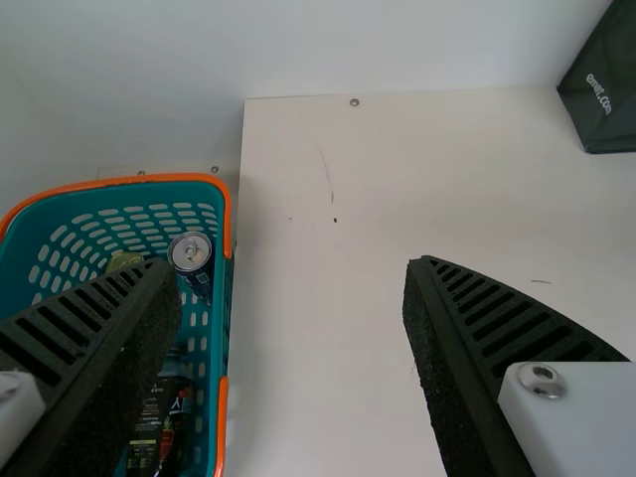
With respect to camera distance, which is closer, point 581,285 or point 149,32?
point 581,285

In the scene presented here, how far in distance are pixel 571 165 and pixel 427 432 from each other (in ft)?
1.333

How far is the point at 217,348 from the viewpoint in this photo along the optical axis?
14.81 inches

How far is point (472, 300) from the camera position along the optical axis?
0.315 ft

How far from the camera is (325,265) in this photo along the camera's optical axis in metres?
0.476

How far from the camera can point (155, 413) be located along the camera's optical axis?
46.7 cm

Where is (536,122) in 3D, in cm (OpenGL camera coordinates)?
(32.1, 16.2, -56.7)

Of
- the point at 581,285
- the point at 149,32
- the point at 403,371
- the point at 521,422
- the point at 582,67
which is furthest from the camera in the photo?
the point at 582,67

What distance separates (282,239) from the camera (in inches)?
19.43

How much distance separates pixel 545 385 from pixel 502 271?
1.448ft

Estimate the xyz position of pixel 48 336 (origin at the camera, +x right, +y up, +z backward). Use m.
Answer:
(-0.057, -0.022, -0.081)

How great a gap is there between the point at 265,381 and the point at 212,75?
1.400 feet

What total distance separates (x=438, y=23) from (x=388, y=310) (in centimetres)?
37.7

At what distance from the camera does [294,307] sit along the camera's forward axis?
17.85 inches

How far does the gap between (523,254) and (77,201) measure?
1.863ft

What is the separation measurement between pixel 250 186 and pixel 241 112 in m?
0.165

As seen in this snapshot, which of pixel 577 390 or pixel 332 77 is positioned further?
pixel 332 77

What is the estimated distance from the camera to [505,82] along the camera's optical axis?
59.5 centimetres

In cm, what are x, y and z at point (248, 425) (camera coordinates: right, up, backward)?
(-7.1, -20.0, -39.9)

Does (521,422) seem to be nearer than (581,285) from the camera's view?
Yes

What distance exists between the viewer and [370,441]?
388 millimetres

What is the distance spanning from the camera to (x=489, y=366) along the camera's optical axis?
7.6cm

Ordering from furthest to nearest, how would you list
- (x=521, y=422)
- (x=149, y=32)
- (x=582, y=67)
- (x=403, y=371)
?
(x=582, y=67)
(x=149, y=32)
(x=403, y=371)
(x=521, y=422)
